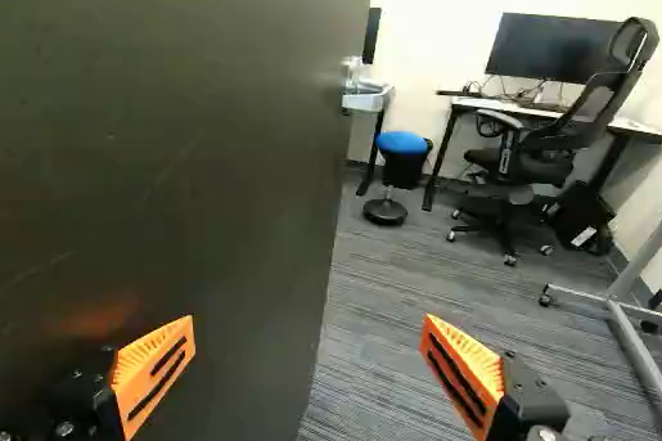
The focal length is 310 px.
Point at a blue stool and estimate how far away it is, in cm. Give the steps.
Pixel: (404, 149)
Edge pixels: (375, 223), (408, 132)
Size in the image = √((408 - 375)² + (223 - 132)²) = 97 px
True size ≈ 60.9 cm
Distance from the camera = focal length · true size / size in the image = 310 · 60.9 / 97 = 194.6 cm
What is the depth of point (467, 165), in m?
2.62
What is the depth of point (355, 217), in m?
2.24
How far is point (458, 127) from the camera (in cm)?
252.0
